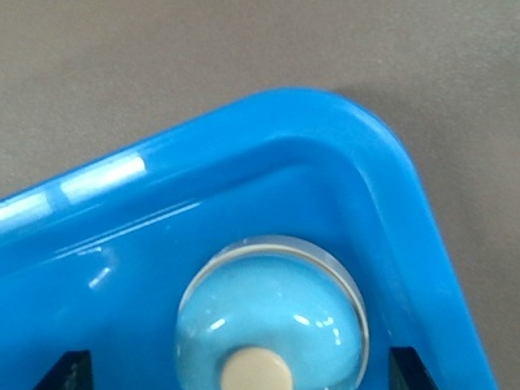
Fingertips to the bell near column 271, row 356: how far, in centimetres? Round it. 3
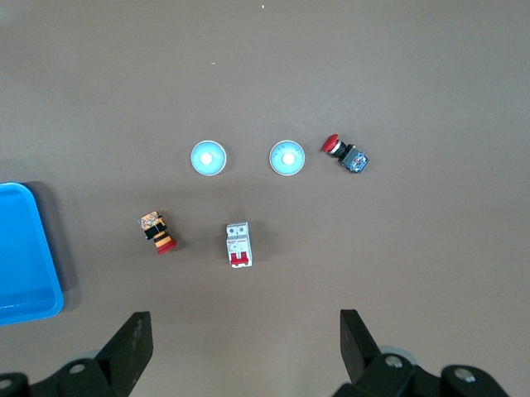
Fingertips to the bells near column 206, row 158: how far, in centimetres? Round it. 43
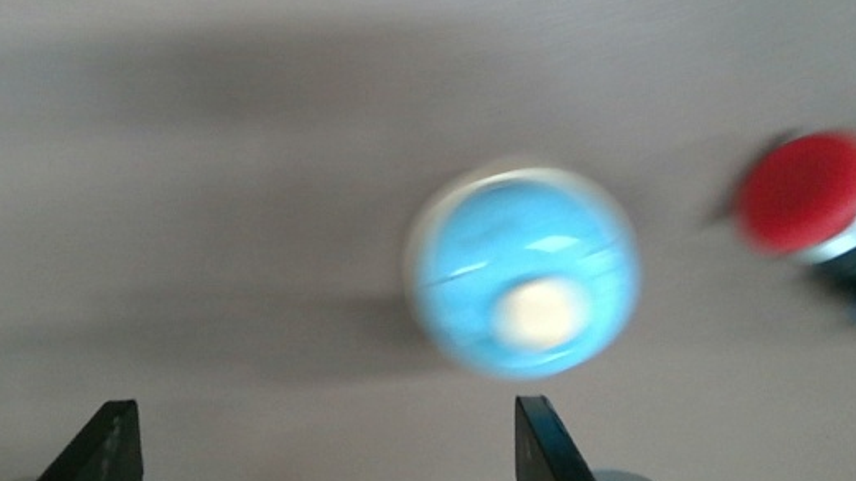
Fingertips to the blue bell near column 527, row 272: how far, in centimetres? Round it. 6
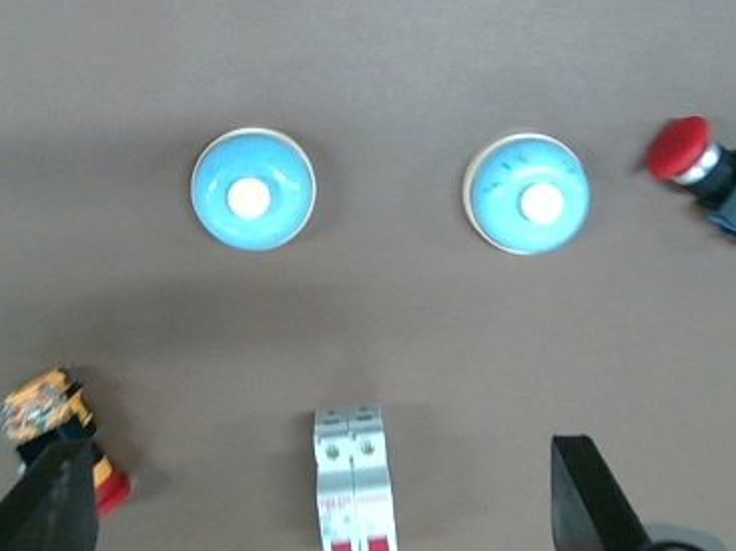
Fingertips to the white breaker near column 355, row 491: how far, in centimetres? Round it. 22
